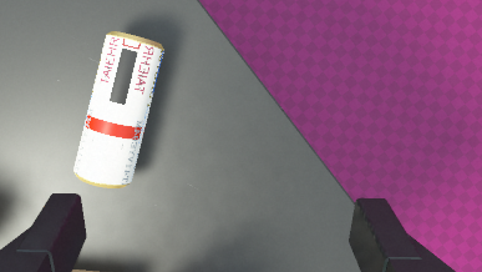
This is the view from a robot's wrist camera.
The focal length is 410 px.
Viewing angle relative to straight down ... 8°
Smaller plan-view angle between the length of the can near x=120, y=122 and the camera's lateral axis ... 75°
